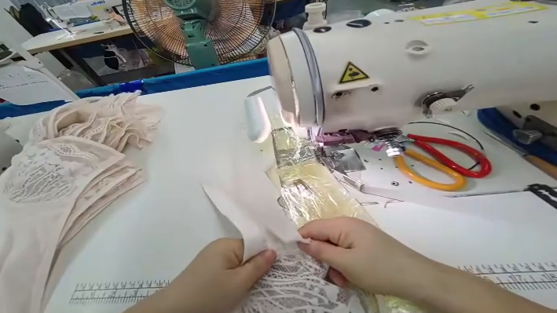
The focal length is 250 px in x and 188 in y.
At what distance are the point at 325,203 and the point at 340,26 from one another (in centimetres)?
26.2

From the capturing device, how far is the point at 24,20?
7.065ft

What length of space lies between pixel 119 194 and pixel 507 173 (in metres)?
0.521

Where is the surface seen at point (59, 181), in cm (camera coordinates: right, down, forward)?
(-31.5, 5.0, 33.0)

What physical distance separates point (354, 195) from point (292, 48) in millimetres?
251

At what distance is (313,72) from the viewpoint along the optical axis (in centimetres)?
17.6

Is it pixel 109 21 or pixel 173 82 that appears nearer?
pixel 173 82

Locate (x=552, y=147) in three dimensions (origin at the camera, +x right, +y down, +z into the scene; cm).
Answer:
(31.0, -2.0, 34.0)

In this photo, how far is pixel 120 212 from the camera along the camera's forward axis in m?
0.361

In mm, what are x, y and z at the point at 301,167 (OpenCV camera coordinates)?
(32, 18, 380)

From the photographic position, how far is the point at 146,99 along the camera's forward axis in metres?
0.549

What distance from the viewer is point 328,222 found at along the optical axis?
0.868 feet

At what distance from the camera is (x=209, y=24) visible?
660 mm

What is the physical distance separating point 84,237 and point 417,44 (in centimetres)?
46.4

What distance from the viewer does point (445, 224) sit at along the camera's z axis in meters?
0.318

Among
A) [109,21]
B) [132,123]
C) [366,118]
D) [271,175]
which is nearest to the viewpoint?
[366,118]

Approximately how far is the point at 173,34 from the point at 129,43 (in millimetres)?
1099

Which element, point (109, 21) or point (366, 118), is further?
point (109, 21)

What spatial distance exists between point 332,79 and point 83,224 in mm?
400

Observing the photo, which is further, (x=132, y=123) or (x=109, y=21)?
(x=109, y=21)

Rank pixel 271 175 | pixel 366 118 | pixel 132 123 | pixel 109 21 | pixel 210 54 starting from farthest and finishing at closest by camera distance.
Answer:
pixel 109 21 → pixel 210 54 → pixel 132 123 → pixel 271 175 → pixel 366 118

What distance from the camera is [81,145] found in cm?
35.9

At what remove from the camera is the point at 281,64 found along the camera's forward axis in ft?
0.582
